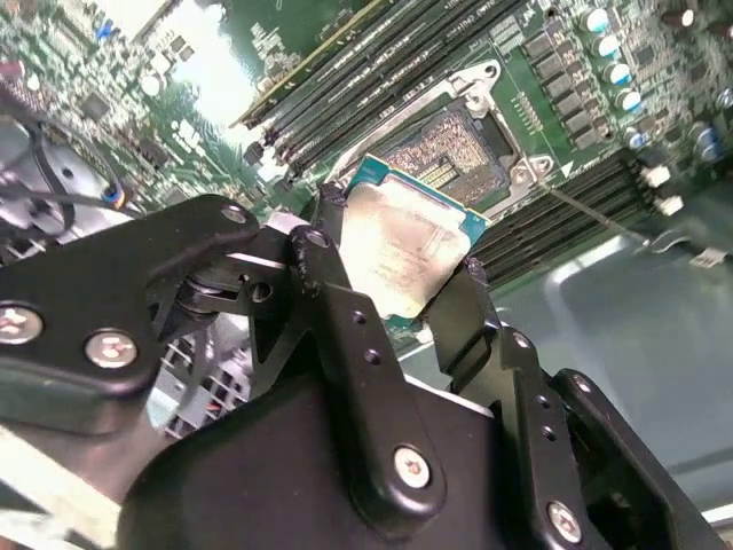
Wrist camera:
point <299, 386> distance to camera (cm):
7.5
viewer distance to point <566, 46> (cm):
19.9
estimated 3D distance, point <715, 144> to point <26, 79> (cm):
33.2
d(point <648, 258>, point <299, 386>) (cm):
22.7
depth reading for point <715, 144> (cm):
21.8
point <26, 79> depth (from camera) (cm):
21.4
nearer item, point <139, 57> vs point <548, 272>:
point <139, 57>
